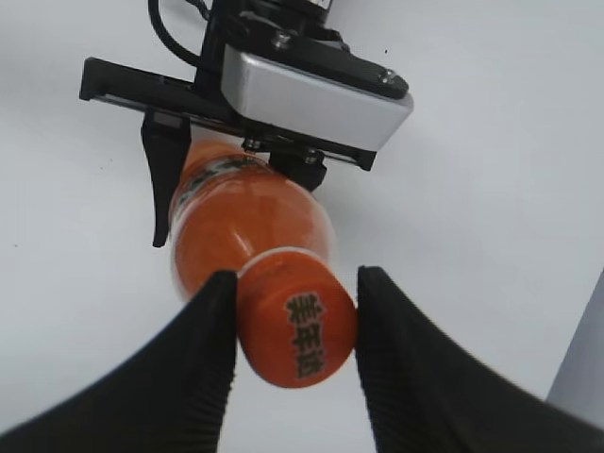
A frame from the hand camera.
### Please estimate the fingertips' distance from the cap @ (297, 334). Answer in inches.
approximately 0.4 in

